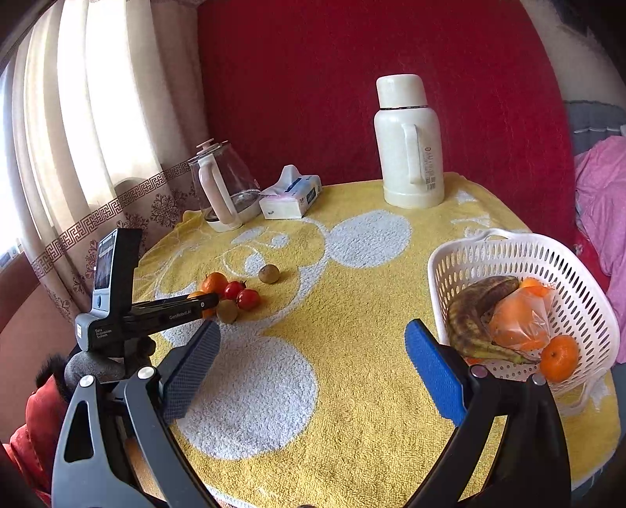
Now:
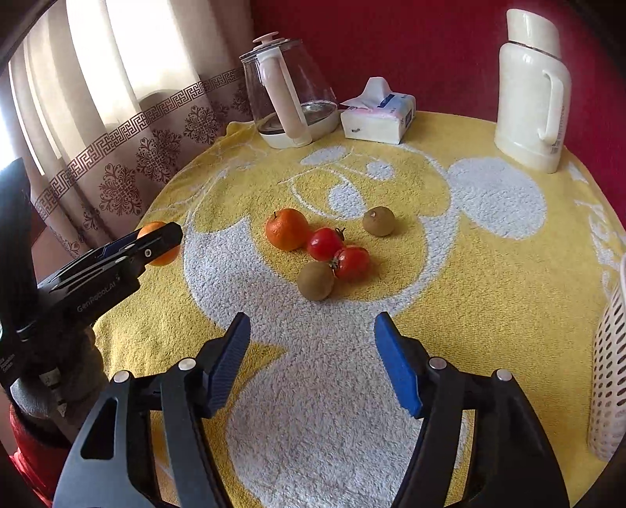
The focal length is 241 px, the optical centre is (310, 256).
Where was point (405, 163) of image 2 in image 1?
[299, 232]
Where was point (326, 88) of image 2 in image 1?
[251, 180]
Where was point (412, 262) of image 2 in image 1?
[287, 295]
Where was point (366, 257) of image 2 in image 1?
[257, 295]
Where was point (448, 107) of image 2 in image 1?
[370, 172]
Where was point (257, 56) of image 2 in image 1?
[198, 161]
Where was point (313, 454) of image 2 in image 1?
[221, 406]
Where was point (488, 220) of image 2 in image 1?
[351, 259]
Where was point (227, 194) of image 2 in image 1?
[182, 267]
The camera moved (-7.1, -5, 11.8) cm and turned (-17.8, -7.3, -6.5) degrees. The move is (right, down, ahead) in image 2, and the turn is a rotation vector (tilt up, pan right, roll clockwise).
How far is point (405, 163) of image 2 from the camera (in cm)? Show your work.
In image 1: (299, 232)
Lens distortion: too large to triangulate
Depth ≈ 25.8 cm
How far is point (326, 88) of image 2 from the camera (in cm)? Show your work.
In image 1: (251, 180)
Lens distortion: too large to triangulate
Depth ≈ 33.7 cm
